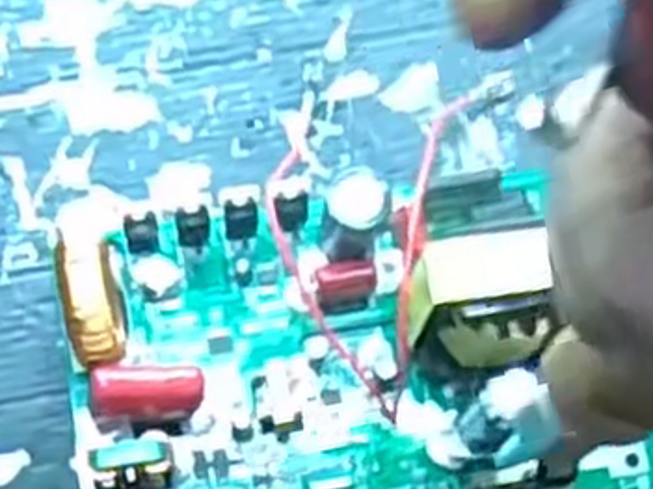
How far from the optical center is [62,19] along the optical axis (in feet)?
1.24

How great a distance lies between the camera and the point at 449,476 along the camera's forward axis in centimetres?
33.9

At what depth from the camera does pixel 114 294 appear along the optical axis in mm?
346

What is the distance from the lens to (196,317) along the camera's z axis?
13.72 inches

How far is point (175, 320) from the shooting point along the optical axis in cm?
34.8

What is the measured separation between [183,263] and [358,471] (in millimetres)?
73

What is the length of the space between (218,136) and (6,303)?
0.08 m

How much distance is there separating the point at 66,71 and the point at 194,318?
83mm

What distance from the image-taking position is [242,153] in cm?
36.9

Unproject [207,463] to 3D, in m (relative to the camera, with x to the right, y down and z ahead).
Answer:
(-0.031, 0.057, 0.335)

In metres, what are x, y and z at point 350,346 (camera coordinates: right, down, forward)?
(0.006, 0.027, 0.346)

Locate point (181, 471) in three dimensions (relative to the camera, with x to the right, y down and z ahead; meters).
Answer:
(-0.037, 0.058, 0.332)

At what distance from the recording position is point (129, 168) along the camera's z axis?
14.30 inches

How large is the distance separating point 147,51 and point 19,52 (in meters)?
0.04

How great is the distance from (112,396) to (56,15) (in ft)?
0.40

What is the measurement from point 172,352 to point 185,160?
0.186 feet

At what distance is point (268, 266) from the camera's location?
35.4 cm

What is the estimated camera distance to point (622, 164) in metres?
0.18
